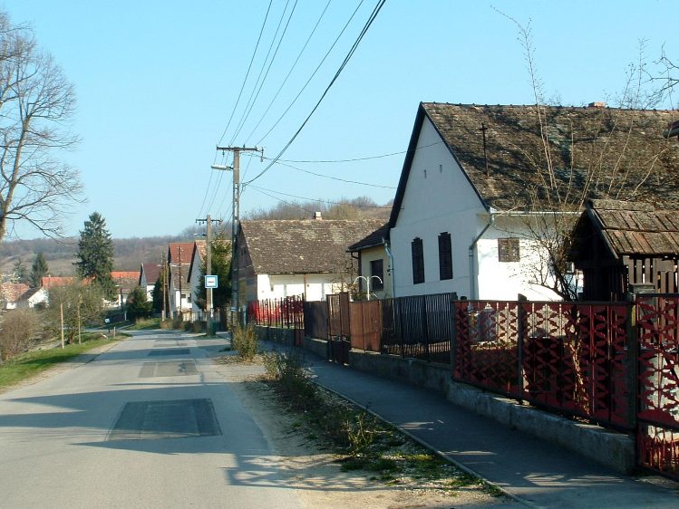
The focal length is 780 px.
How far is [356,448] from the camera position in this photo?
9.41 m

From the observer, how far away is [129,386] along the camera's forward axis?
19.5 meters

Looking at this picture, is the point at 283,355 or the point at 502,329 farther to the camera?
the point at 283,355

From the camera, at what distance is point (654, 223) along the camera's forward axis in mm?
9565

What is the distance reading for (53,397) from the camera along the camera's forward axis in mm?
18168

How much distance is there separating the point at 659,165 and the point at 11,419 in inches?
610

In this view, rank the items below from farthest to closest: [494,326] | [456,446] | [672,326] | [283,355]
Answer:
[283,355], [494,326], [456,446], [672,326]

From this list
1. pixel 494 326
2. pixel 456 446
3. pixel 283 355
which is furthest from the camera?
pixel 283 355

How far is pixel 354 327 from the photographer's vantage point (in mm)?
21000

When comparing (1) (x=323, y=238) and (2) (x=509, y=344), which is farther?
(1) (x=323, y=238)

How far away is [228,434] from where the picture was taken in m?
11.5

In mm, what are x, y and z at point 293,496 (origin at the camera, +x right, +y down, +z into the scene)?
(-461, 2416, 7742)

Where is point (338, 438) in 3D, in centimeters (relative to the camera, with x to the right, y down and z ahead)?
(-1, 239, 1008)

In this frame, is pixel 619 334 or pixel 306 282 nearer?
pixel 619 334

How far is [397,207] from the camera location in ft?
93.8

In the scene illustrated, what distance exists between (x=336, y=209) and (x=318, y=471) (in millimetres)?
62802

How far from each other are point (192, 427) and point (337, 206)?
59.2 metres

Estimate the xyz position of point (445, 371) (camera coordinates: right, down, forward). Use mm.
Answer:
(1873, 2073, 13720)

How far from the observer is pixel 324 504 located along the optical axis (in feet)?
24.6

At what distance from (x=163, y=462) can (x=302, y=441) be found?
77.8 inches

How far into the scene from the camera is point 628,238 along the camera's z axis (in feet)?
30.5

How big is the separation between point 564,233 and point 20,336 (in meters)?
38.3

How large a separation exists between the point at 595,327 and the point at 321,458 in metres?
3.65
